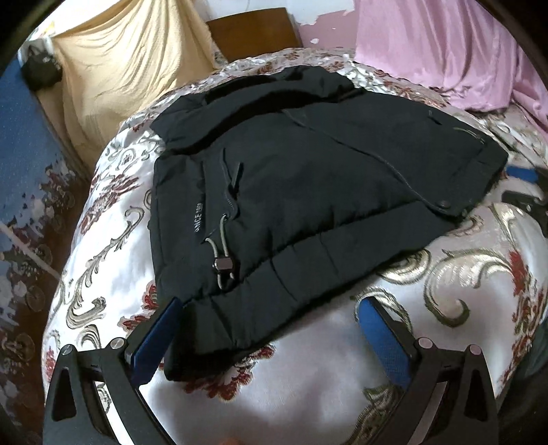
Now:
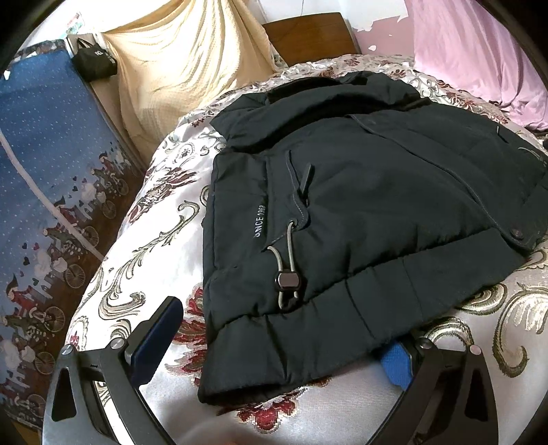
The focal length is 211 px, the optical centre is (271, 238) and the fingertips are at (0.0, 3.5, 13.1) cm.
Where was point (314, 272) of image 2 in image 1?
[244, 255]
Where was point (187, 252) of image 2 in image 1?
[137, 254]
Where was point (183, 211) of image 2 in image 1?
[129, 216]
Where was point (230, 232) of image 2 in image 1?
[174, 231]
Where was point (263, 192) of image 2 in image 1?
[201, 191]
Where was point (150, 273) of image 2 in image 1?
[106, 278]
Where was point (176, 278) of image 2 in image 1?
[131, 278]
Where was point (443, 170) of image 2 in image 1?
[366, 155]
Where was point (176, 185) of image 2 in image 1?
[121, 191]
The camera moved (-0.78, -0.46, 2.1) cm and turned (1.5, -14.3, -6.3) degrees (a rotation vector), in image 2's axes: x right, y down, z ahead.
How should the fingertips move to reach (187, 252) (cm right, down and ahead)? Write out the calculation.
In image 1: (137, 254)
Lens distortion: too large to triangulate
Depth by eye ~ 19.1 cm
Right of the camera ~ -8.1 cm
Down from the camera ~ 1.3 cm
Offset = (right, down, depth) - fingertips = (-8.1, 1.3, 19.1) - (0.0, 3.5, 13.1) = (-8.1, -2.2, 6.0) cm
Between the fingers? no
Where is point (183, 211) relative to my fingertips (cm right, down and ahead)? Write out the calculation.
In image 1: (129, 216)
Lens distortion: too large to triangulate
Depth by eye ~ 24.1 cm
Right of the camera ~ -10.7 cm
Down from the camera ~ -3.4 cm
Offset = (right, down, depth) - fingertips = (-10.7, -3.4, 24.1) - (0.0, 3.5, 13.1) = (-10.7, -6.9, 11.0) cm
Between the fingers? no
